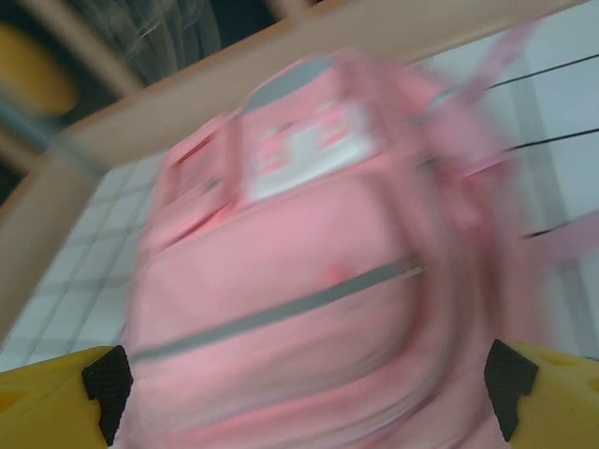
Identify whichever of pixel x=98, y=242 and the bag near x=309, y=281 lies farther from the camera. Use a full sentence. Out of pixel x=98, y=242 and the bag near x=309, y=281, the one further from the camera is pixel x=98, y=242.
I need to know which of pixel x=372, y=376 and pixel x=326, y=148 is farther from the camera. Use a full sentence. Of pixel x=372, y=376 and pixel x=326, y=148, the more distant from the viewpoint is pixel x=326, y=148.
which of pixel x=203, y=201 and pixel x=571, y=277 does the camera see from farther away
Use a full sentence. Given pixel x=203, y=201 and pixel x=571, y=277, the farther one from the lens is pixel x=203, y=201.
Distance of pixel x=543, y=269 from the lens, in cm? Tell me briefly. The camera sees pixel x=543, y=269 at a depth of 27.7cm.
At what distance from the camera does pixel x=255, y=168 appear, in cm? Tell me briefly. From the lens, pixel x=255, y=168 is about 33.0cm away.
